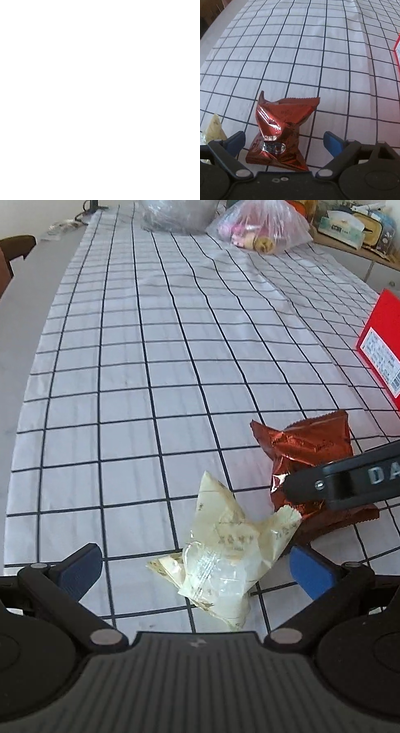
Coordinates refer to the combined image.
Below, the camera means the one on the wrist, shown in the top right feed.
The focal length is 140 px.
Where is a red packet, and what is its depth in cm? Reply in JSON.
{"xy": [282, 134], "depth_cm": 13.1}
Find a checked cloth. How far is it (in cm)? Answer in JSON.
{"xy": [306, 38], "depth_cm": 25.5}
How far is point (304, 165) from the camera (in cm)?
13.9
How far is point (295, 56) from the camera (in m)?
0.240
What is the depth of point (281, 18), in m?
0.299
